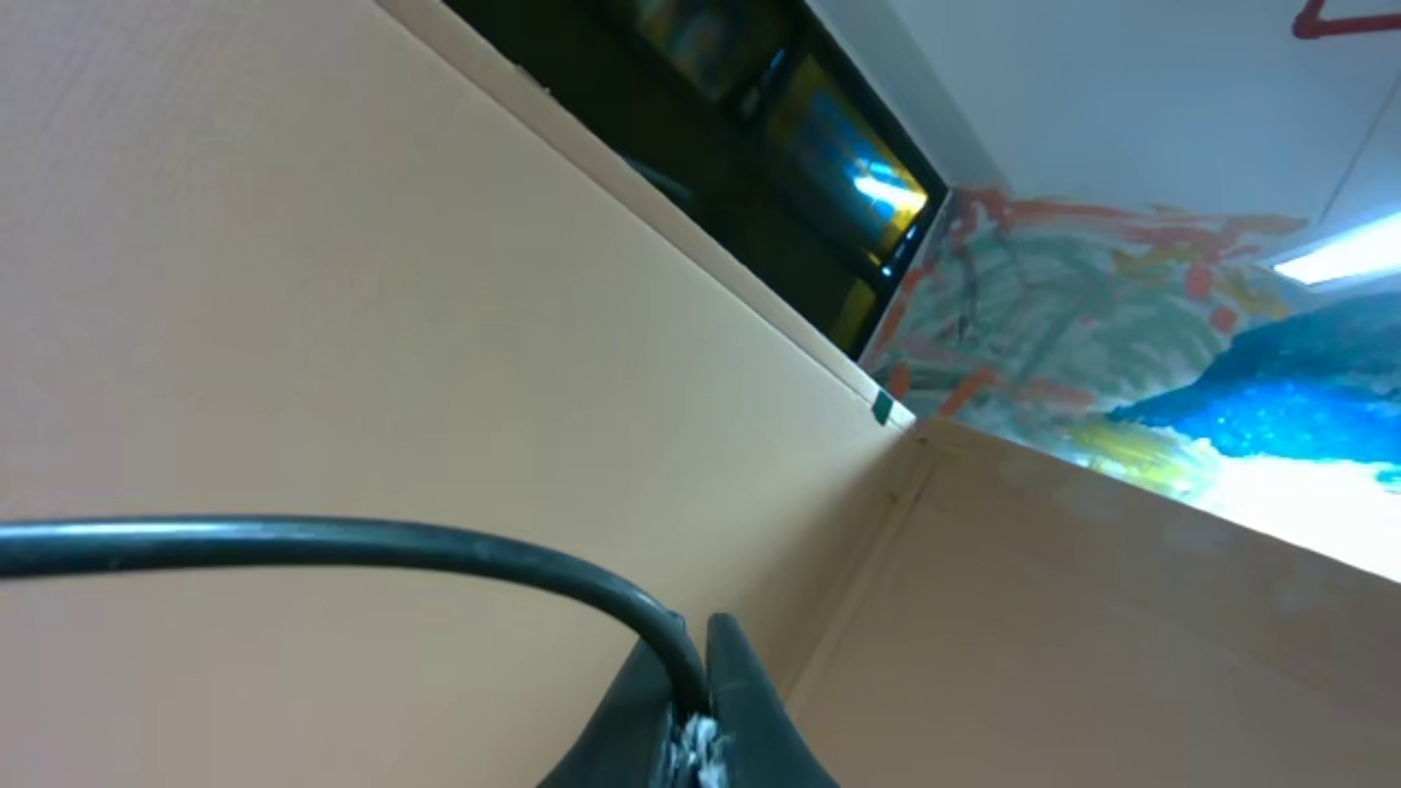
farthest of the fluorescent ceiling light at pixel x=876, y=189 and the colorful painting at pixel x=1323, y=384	The fluorescent ceiling light.
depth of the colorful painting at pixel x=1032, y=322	100.4 in.
